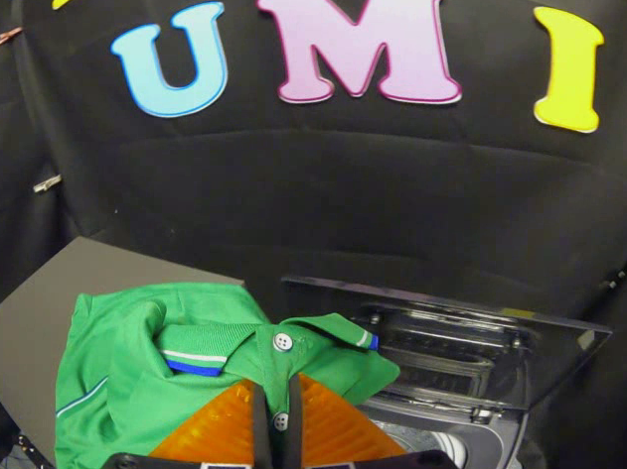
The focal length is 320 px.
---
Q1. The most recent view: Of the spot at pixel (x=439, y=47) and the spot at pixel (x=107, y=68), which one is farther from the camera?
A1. the spot at pixel (x=107, y=68)

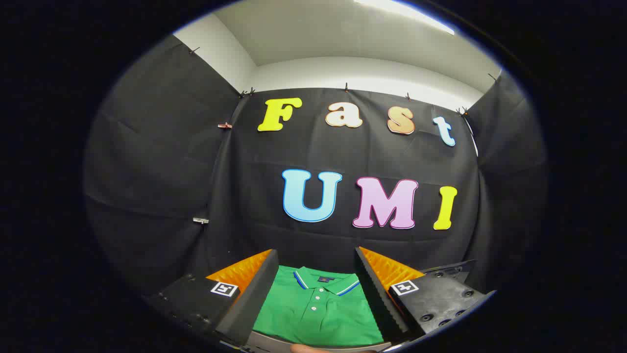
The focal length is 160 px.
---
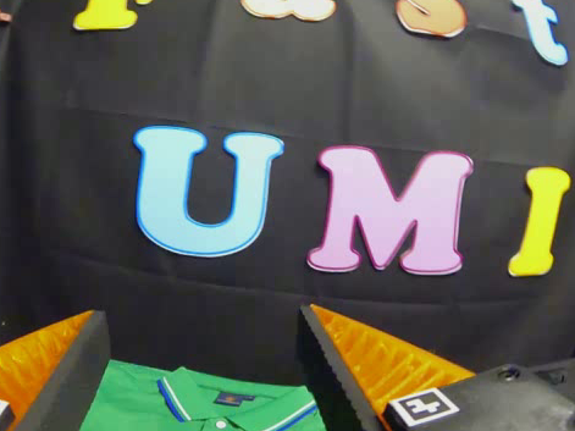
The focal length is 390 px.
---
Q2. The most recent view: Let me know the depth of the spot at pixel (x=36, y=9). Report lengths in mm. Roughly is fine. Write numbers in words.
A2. eight hundred twenty-three millimetres

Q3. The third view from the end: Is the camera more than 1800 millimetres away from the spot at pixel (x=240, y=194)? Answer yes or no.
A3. no

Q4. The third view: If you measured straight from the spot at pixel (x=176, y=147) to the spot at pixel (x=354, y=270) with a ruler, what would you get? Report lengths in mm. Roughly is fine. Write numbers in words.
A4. five hundred six millimetres

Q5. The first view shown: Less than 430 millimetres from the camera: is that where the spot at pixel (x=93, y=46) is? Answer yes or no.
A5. no

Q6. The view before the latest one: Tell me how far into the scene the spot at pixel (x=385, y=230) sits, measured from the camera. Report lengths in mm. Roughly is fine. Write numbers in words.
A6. seven hundred fifty-three millimetres

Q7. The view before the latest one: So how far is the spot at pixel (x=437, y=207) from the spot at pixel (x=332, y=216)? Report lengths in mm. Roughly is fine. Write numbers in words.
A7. six hundred thirty-eight millimetres

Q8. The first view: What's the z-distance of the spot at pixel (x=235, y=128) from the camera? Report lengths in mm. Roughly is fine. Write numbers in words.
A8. six hundred ninety-one millimetres

